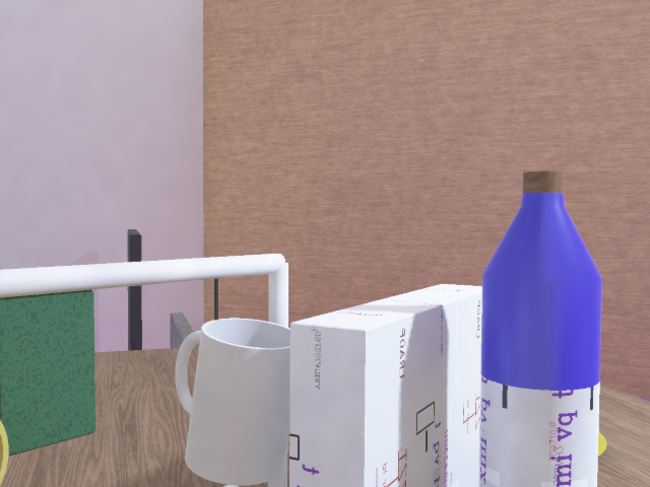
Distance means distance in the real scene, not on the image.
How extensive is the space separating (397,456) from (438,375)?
0.300 feet

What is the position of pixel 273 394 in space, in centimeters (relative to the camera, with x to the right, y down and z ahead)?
(-3.8, 11.1, 51.0)

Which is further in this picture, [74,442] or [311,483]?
[74,442]

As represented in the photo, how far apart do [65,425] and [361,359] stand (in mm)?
201

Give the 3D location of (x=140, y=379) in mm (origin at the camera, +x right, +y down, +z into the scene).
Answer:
(-302, 225, 1144)

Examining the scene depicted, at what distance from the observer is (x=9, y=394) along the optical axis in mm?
435

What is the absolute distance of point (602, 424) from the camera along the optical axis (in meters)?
0.90

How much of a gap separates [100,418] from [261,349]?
1.733 feet

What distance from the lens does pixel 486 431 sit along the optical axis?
0.51 m

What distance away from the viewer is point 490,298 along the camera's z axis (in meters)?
0.51

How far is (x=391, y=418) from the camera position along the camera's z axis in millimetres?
485

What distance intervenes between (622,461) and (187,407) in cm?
50.3

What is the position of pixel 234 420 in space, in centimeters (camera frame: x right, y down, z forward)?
(-6.6, 12.9, 50.5)

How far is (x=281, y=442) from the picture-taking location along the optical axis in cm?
53.0

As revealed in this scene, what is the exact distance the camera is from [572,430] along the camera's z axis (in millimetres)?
484

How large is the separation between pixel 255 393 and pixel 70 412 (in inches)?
4.91

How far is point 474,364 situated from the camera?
651 mm

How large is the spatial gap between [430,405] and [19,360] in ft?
0.99

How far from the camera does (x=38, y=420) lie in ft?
1.47

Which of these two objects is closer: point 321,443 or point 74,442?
point 321,443
